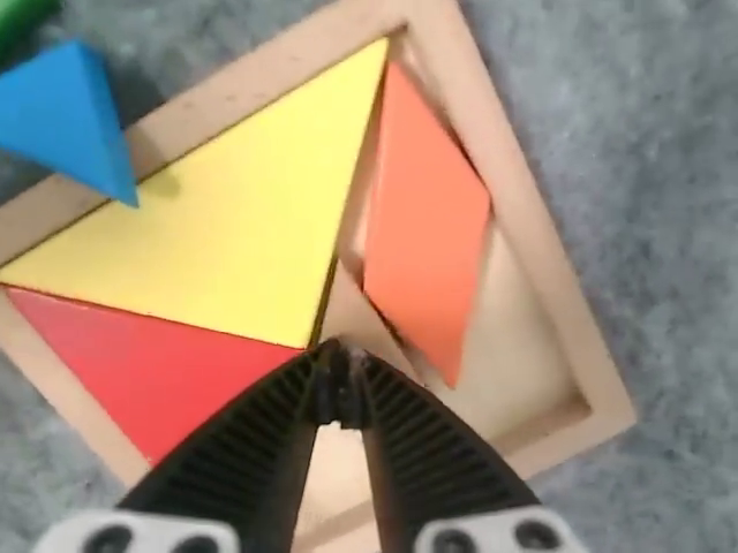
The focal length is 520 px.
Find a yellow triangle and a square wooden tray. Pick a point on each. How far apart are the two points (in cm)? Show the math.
Yellow triangle: at (224, 250), depth ≈ 11.2 cm
Square wooden tray: at (549, 398), depth ≈ 13.7 cm
Difference in the image plane ≈ 8.7 cm
Depth difference = 13.7 − 11.2 = 2.5 cm
Total distance = √(difference in the image plane² + depth difference²) = √(8.7² + 2.5²) = 9.1 cm
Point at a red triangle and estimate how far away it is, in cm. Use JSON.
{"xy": [157, 373], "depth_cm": 12.0}
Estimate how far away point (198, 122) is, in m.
0.10
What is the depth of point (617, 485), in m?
0.15
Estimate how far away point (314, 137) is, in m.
0.11
